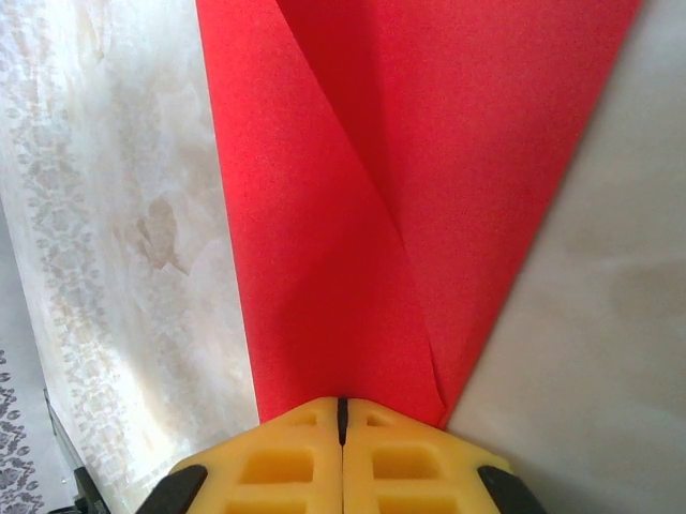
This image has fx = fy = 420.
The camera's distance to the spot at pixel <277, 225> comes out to 9.5 cm.
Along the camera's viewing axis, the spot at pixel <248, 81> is 9.3 cm out.
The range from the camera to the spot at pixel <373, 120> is 7.1 cm.
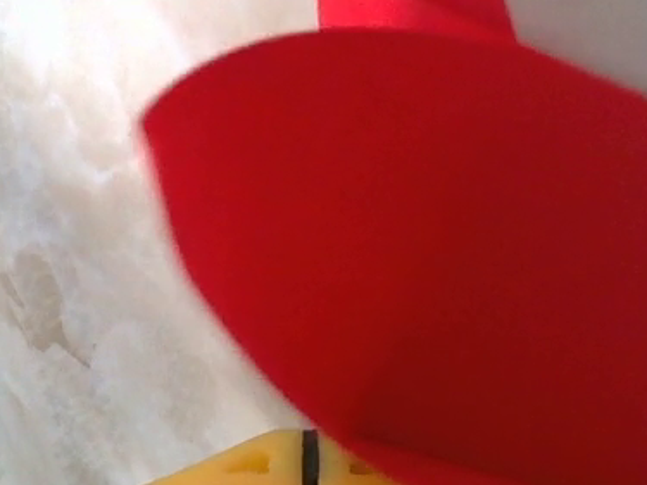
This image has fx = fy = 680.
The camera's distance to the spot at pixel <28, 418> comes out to 20.0 cm.
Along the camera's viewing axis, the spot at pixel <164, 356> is 12.2 cm out.
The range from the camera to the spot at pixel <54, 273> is 14.8 cm.
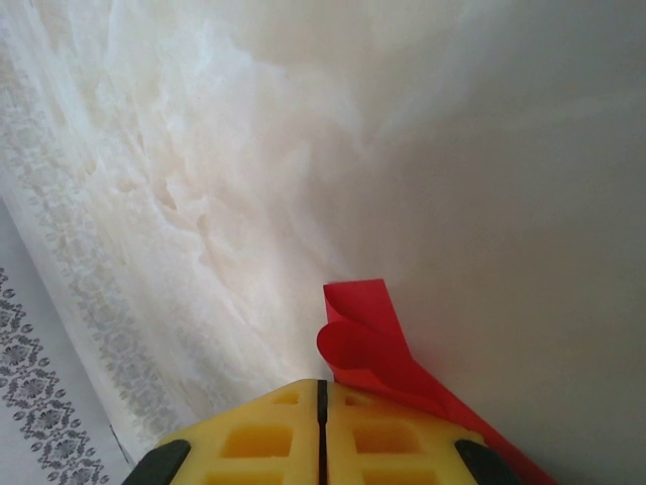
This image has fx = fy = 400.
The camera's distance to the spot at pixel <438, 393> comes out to 6.9 cm.
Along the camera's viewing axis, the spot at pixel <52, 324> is 61.1 cm out.
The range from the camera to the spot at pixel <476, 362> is 6.0 cm.
